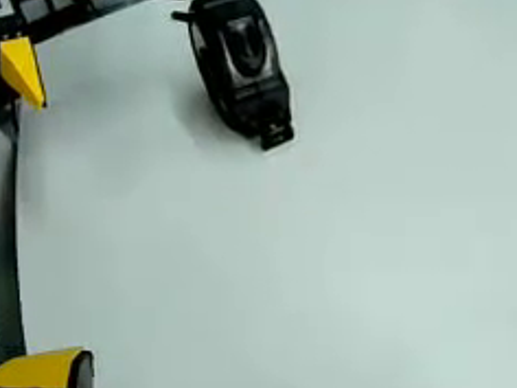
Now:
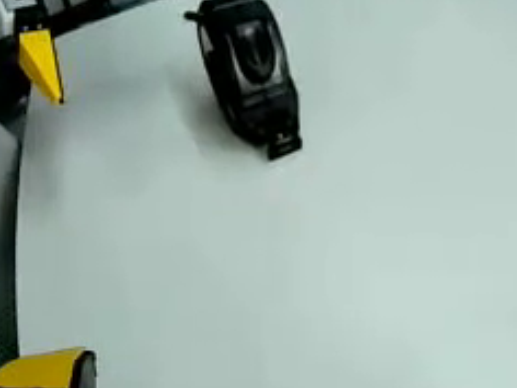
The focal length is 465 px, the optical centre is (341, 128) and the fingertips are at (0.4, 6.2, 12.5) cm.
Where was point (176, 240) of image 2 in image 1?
[174, 231]
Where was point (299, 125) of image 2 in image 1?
[290, 116]
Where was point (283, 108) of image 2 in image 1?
[275, 100]
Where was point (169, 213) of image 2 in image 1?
[167, 206]
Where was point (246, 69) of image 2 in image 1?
[238, 63]
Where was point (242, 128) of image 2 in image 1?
[234, 120]
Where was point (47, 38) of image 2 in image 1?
[27, 45]
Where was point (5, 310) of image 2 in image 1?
[10, 310]
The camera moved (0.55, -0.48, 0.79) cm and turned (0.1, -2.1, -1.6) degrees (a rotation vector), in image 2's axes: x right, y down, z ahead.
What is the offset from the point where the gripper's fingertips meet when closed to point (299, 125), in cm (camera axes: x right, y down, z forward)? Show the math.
Match in image 1: (290, 116)
Lens distortion: small
With the camera's turn undone = (290, 116) rotated by (-0.1, 2.1, 1.6) degrees = (308, 116)
Parallax in x = 308 - 299 = 9 px, too small to triangulate
Estimated depth: about 29.2 cm
Right of the camera = (x - centre x) * depth / focal length = (299 - 341) * 29.2 / 465 = -2.6 cm
Down from the camera = (y - centre y) * depth / focal length = (125 - 128) * 29.2 / 465 = -0.2 cm
Offset = (right, down, depth) - fingertips = (-2.6, -0.2, 29.2) - (0.4, 6.2, 12.5) = (-3.0, -6.4, 16.7) cm
Between the fingers? no
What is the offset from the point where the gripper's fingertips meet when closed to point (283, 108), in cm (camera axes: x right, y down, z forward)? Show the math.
Match in image 1: (275, 100)
Lens distortion: small
With the camera's turn undone = (275, 100) rotated by (-0.1, 2.1, 1.6) degrees = (293, 99)
Parallax in x = 293 - 283 = 10 px
Pixels from centre = 293 - 341 = -48 px
Depth = (focal length * move right - pixels from centre * move ahead) / parallax = (465 * 0.55 - (-48) * 0.79) / 10 = (255.75 - (-37.92)) / 10 = 293.67 / 10 = 29.4 cm
Right of the camera = (x - centre x) * depth / focal length = (283 - 341) * 29.4 / 465 = -3.7 cm
Down from the camera = (y - centre y) * depth / focal length = (108 - 128) * 29.4 / 465 = -1.3 cm
Offset = (right, down, depth) - fingertips = (-3.7, -1.3, 29.4) - (0.4, 6.2, 12.5) = (-4.1, -7.5, 16.9) cm
Between the fingers? no
